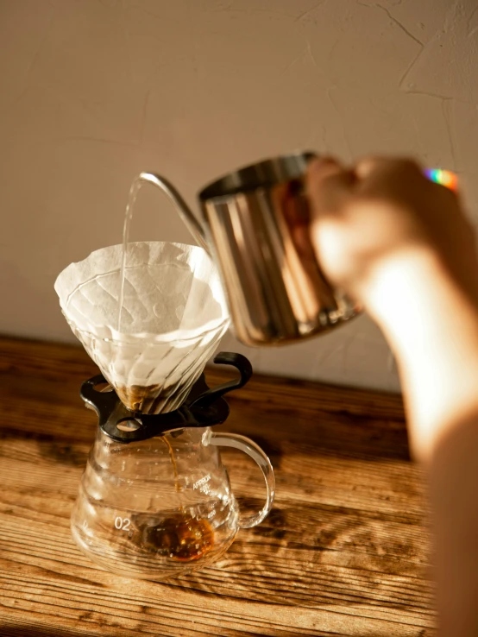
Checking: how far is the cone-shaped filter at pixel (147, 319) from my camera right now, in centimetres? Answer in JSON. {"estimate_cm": 81.1}
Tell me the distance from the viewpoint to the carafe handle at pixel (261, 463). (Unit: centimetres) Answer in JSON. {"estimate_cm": 79.0}
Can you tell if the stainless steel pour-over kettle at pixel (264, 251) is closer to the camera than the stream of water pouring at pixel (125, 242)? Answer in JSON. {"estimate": true}
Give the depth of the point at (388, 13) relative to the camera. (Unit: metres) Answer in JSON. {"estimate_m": 0.904}
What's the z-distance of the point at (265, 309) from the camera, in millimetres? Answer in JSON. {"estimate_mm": 621}
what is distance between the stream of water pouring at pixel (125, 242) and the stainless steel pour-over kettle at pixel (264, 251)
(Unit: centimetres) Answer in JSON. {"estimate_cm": 19.8}
